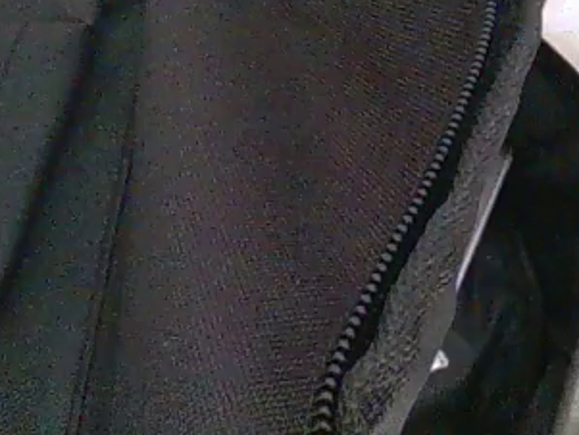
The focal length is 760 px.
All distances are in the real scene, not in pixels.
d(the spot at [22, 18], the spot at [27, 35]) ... 1.3cm.
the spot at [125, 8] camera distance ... 36.0cm.
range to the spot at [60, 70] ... 34.1cm.
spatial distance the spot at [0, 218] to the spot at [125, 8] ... 11.6cm.
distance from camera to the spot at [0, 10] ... 36.1cm.
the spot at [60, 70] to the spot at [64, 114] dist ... 2.2cm.
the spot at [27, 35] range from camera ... 35.0cm.
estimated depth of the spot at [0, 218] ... 31.4cm.
